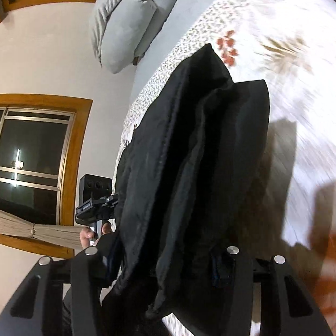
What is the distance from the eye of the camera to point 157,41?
0.70m

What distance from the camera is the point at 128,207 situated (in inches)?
3.39

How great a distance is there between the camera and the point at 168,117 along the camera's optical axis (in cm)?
7.5

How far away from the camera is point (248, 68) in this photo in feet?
0.59

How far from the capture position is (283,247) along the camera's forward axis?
0.10 meters

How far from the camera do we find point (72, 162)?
4.694 feet

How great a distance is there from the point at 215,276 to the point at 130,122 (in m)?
0.92

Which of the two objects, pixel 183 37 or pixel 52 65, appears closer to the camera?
pixel 183 37

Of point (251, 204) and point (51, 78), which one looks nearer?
point (251, 204)

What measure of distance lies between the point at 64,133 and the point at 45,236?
105.1 centimetres

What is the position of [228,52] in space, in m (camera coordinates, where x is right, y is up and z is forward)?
(0.107, 0.203, 0.222)

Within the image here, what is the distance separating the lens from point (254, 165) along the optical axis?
0.09m

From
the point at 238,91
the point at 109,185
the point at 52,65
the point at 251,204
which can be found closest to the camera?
the point at 238,91

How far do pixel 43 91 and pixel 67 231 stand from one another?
59.63 inches

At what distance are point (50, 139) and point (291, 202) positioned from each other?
1.87 metres

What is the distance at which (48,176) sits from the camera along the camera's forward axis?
137.0 cm

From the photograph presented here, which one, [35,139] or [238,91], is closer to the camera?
[238,91]

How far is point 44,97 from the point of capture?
1292 millimetres

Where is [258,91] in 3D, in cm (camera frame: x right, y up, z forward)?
(6.4, 5.4, 9.4)

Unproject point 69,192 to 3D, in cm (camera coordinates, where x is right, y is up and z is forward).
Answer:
(-96.5, -22.9, 139.6)

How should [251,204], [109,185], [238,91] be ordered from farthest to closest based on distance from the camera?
[109,185] → [251,204] → [238,91]

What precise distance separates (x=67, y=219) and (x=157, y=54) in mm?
1590

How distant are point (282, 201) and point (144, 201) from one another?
0.394 ft
